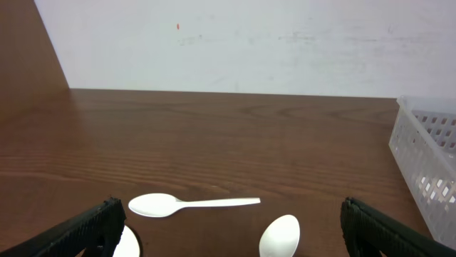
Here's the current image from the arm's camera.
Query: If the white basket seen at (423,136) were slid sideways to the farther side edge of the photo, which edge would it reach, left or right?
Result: Left
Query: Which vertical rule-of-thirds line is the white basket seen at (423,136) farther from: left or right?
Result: Left
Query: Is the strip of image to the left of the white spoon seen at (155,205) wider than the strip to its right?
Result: No
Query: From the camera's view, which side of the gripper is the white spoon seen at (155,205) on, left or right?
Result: Left
